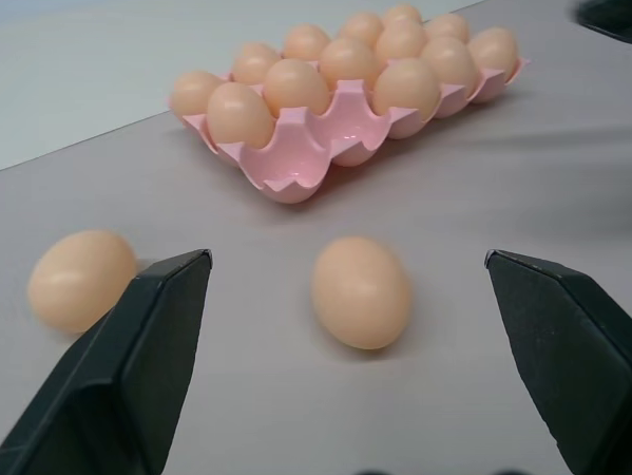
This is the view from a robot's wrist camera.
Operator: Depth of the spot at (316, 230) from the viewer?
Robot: About 223 mm
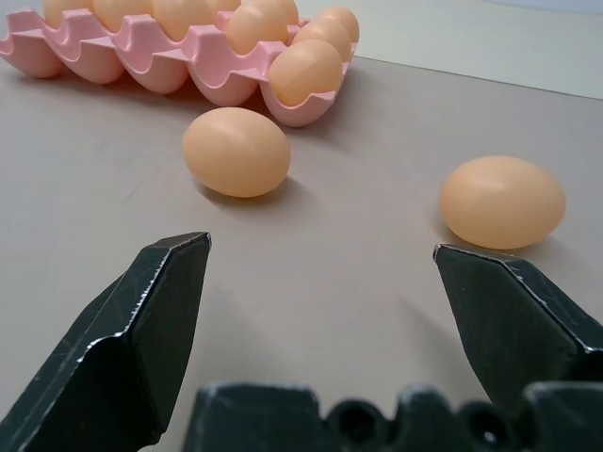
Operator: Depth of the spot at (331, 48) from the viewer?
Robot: About 214 mm
